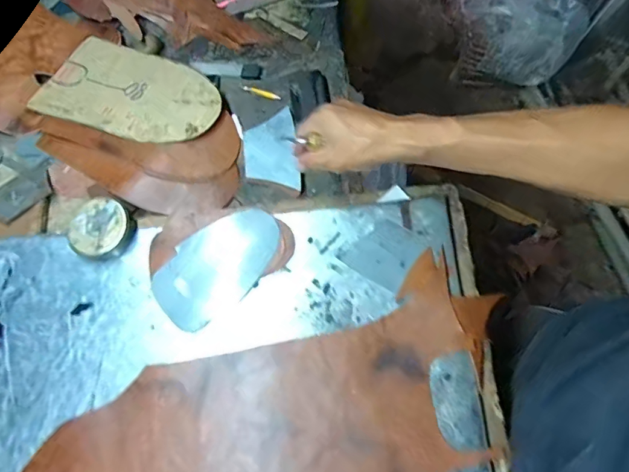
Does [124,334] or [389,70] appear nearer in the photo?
[124,334]

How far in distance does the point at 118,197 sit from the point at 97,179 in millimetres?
51

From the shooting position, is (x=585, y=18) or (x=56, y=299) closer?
(x=56, y=299)

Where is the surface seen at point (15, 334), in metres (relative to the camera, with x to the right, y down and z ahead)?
(-0.357, 0.118, 0.528)

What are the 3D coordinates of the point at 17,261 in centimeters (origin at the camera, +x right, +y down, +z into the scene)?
(-37.6, 3.2, 56.0)

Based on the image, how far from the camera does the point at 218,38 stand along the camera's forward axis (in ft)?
2.392

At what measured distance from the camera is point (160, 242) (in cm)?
55.3

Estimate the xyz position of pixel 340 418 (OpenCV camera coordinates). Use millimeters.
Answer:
(27, 190, 460)

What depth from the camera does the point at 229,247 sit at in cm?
53.4

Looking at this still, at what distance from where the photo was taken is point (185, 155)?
599 millimetres

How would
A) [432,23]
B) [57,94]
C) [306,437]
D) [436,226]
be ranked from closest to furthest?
[306,437], [436,226], [57,94], [432,23]

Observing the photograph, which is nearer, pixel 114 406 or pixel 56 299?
pixel 114 406

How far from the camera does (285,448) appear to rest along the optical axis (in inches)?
17.97

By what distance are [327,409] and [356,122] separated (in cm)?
29.6

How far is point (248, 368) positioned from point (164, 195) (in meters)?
0.253

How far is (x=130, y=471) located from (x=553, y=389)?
0.423 metres

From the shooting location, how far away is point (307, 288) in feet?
1.681

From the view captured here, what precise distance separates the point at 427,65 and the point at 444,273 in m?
1.487

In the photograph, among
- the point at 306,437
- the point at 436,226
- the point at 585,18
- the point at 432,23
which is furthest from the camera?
the point at 432,23

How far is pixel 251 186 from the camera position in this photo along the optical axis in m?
0.598

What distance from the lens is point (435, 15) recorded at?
1730 mm

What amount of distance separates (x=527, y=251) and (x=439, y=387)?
112.7cm

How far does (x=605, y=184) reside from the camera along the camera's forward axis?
358mm
